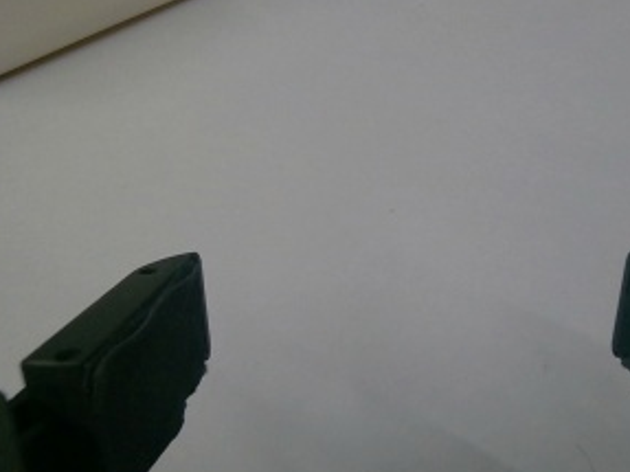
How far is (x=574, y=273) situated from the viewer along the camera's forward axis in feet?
0.506

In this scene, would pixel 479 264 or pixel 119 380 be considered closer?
pixel 119 380

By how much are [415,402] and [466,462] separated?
0.80 inches

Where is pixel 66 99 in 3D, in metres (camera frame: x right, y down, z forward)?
(-0.142, -0.078, 0.293)

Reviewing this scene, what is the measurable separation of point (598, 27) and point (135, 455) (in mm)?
332

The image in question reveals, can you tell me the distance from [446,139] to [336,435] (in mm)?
143

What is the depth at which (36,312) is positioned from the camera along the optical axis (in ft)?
0.588

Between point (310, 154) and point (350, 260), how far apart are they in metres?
0.069

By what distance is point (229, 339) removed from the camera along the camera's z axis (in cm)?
15.8

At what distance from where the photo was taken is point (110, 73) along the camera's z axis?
0.310 metres

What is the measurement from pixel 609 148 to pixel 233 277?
0.554ft

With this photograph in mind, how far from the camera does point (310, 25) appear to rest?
1.078 ft

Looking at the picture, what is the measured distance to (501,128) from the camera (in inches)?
8.57

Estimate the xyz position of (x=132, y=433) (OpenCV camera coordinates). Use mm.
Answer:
(-25, 28, 69)

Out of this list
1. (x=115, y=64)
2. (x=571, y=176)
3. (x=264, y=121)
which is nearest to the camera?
(x=571, y=176)

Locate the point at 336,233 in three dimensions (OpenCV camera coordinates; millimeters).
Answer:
(9, -1, 185)

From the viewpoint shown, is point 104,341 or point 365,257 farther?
point 365,257

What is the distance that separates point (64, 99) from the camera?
0.294m

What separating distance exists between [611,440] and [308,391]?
0.083 metres

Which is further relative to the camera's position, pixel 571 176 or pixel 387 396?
pixel 571 176

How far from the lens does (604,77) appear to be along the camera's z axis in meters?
0.238

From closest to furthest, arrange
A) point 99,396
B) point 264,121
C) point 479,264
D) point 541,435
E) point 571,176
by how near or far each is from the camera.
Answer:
point 99,396
point 541,435
point 479,264
point 571,176
point 264,121

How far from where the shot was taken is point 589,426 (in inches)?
4.69
